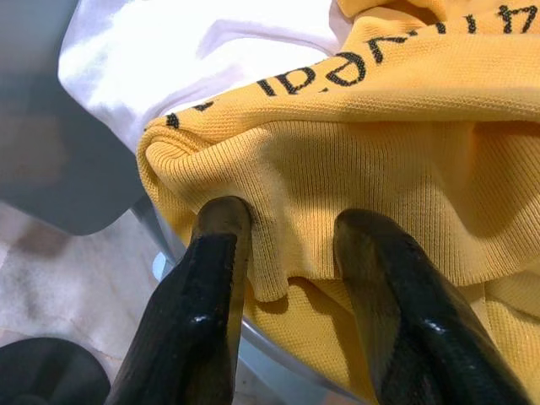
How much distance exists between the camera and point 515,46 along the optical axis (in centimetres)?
10.4

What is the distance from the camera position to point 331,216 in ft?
0.338

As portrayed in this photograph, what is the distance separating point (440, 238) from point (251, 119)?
64mm

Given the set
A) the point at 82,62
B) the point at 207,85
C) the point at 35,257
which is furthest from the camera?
the point at 35,257

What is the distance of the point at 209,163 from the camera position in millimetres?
95

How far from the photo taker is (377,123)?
0.095m

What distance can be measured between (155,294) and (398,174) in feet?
0.234

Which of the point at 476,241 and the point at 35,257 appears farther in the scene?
the point at 35,257

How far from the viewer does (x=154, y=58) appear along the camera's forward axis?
16.9 cm

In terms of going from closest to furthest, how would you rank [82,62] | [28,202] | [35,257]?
[82,62] < [28,202] < [35,257]

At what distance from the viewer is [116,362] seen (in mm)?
677

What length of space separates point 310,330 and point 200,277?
0.198 ft

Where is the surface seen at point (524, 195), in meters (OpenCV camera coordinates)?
(0.067, -0.003, 0.090)

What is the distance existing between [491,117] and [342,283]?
0.060 meters

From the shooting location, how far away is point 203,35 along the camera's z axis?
0.161 metres

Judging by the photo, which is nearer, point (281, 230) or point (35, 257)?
point (281, 230)

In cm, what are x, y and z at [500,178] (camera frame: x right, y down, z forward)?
(6.3, -0.7, 9.3)

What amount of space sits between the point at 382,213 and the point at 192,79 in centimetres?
10.3

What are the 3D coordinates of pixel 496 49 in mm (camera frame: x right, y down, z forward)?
(68, -48, 103)

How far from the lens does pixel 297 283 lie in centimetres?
11.2

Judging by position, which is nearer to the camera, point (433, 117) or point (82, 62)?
point (433, 117)

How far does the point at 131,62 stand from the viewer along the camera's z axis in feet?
0.576

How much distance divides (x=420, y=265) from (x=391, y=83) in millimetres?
55
